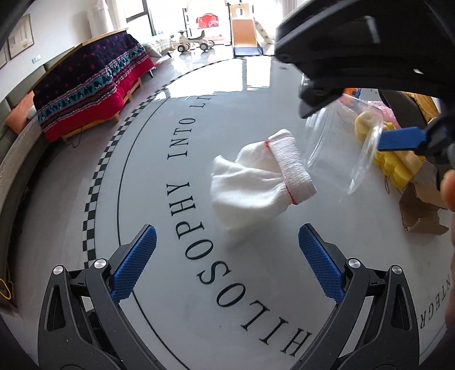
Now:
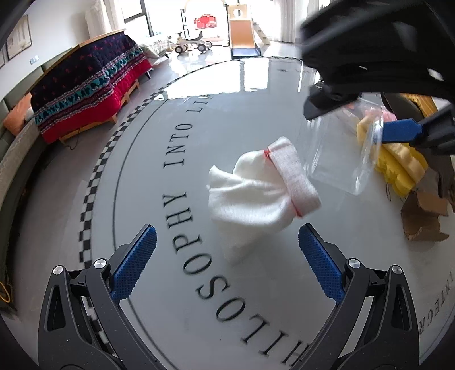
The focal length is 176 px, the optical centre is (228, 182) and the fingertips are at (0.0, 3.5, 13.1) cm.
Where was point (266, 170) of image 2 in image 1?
[265, 158]
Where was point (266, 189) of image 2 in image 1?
[264, 176]
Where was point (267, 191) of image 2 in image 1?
[265, 178]
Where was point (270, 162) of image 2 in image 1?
[269, 151]
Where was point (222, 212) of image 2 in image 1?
[223, 196]
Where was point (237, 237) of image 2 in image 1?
[238, 221]
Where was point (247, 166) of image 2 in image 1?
[249, 156]
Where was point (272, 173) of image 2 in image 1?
[270, 162]
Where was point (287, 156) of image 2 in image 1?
[285, 145]
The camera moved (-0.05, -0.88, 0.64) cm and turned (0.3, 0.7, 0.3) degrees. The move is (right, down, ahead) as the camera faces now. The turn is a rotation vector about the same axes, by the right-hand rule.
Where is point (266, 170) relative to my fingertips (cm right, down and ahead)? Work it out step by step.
Match in image 1: (265, 158)
Lens distortion: small
With the camera's turn undone = (265, 158) rotated by (-0.3, -0.7, -0.3) degrees = (263, 159)
Shift in y = 159 - 170 = -11 px
Pixels from centre = 159 - 182 = -23 px
Depth = (focal length · move down - pixels from centre · move ahead) / shift = (176 · (-0.88) - (-23) · 0.64) / (-11) = (-154.88 - (-14.72)) / (-11) = -140.16 / (-11) = 12.7 cm
Right of the camera = (x - centre x) · depth / focal length = (266 - 228) · 12.7 / 176 = 2.7 cm
Down from the camera = (y - centre y) · depth / focal length = (170 - 182) · 12.7 / 176 = -0.9 cm
From the fingertips = (right, down, depth) - fingertips = (2.7, -0.9, 12.7) - (0.0, 3.5, 13.1) = (2.7, -4.4, -0.4) cm
Would the fingertips close on that exact spot? no
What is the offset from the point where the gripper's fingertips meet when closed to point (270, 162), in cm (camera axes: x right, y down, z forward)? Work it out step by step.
Match in image 1: (269, 151)
Lens distortion: too large to triangulate
Depth ≈ 11.9 cm
Right of the camera = (x - centre x) · depth / focal length = (270 - 228) · 11.9 / 176 = 2.8 cm
Down from the camera = (y - centre y) · depth / focal length = (162 - 182) · 11.9 / 176 = -1.4 cm
From the fingertips = (right, down, depth) - fingertips = (2.8, -1.4, 11.9) - (0.0, 3.5, 13.1) = (2.8, -4.9, -1.2) cm
Would the fingertips close on that exact spot? no
